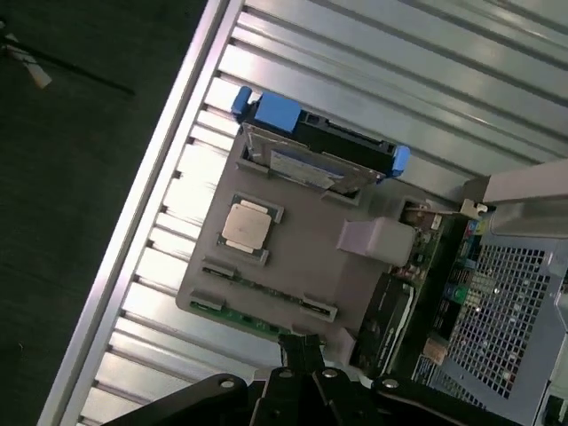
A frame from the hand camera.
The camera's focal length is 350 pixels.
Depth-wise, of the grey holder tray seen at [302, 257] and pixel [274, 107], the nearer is pixel [274, 107].
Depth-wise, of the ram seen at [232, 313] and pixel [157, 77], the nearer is the ram seen at [232, 313].
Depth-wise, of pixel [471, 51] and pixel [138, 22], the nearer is pixel [471, 51].
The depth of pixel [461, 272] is 35.2 cm.
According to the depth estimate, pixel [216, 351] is 37.5 cm from the camera.
